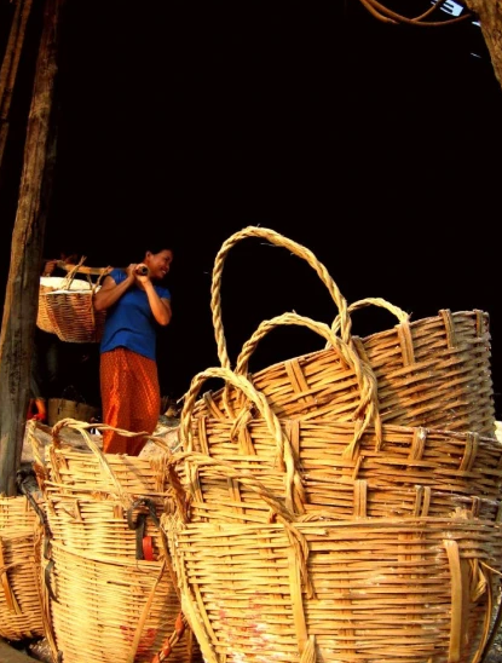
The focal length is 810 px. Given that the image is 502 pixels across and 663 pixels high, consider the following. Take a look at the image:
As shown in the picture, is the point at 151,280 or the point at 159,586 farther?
the point at 151,280

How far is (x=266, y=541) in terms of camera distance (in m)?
1.60

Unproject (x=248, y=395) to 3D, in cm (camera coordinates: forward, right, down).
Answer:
(163, 0, 13)

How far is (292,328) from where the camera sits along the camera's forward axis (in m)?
6.83

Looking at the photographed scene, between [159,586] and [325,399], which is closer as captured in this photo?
[325,399]

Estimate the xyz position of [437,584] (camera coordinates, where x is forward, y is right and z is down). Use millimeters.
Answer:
(1542, 356, 485)

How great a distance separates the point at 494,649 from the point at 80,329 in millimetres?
2721

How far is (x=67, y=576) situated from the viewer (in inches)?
91.0

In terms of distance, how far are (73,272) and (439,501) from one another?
10.9ft

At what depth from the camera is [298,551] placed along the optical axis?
5.06ft

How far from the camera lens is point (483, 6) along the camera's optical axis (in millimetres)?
1114

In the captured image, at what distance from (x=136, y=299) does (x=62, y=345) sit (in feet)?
8.14

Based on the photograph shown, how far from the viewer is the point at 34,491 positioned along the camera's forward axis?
4.51 metres

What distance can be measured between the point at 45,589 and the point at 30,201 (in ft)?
7.96

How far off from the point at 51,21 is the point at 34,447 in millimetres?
2948

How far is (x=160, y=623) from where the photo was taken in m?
2.18

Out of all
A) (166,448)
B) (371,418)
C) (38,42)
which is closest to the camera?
(371,418)

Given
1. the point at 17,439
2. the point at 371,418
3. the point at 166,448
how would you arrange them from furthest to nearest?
the point at 17,439 → the point at 166,448 → the point at 371,418

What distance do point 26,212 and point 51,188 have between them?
23 cm

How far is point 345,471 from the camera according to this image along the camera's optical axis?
62.9 inches

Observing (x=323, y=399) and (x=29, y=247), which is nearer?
(x=323, y=399)

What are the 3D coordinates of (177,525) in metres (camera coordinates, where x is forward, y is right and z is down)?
(1.81, -0.17, 0.44)

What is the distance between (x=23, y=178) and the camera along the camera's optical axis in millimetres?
4318
